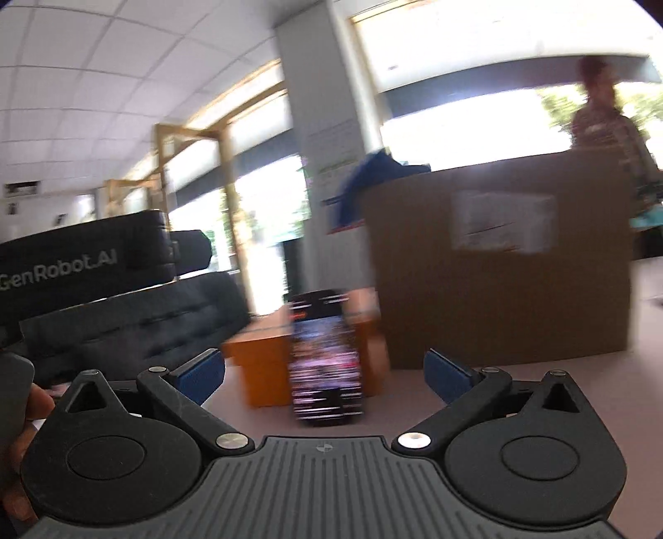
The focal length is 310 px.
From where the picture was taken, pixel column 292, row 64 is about 1.77 m away.
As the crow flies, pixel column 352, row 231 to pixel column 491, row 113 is 2.21 m.
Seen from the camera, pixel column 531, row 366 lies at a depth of 0.36 m.
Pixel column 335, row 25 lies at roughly 1.55 m from the camera.
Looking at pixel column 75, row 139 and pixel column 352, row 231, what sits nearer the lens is pixel column 352, row 231.
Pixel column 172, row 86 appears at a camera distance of 2.21 m.
